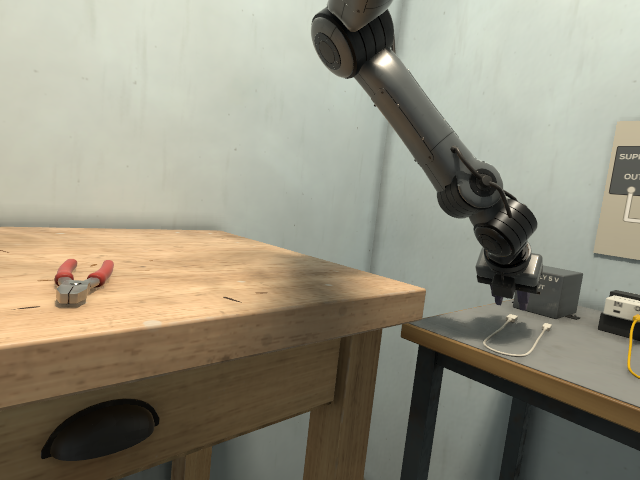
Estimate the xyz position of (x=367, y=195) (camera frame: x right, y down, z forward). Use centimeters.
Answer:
(16.0, -15.0, 144.8)

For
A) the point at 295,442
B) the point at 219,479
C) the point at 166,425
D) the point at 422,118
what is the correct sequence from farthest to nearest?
the point at 295,442 > the point at 219,479 > the point at 422,118 > the point at 166,425

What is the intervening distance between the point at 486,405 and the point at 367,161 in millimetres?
815

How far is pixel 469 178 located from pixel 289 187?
2.264 ft

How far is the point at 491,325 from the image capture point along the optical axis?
769 mm

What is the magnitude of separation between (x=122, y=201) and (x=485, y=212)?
733 millimetres

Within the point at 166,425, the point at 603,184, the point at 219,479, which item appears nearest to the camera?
the point at 166,425

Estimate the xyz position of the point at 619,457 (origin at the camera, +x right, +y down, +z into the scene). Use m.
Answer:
(0.675, 0.490, 0.970)

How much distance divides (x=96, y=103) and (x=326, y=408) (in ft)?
2.403

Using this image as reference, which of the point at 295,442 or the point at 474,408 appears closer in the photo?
the point at 474,408

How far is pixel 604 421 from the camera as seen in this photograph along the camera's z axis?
0.558 metres

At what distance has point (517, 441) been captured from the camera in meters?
1.088

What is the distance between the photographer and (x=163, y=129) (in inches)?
37.85

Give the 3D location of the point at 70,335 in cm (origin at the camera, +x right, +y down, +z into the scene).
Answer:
(-18.9, 7.2, 32.6)

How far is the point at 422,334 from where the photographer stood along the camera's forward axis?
2.318 ft

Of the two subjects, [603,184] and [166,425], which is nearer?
[166,425]

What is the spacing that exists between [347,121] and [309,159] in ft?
0.630

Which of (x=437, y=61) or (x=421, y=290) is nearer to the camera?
(x=421, y=290)

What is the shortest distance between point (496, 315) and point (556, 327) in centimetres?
10.5

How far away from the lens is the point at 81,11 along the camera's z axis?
2.701 feet

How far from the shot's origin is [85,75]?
0.844 m

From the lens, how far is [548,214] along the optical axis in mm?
1081

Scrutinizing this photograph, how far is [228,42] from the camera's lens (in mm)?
1032
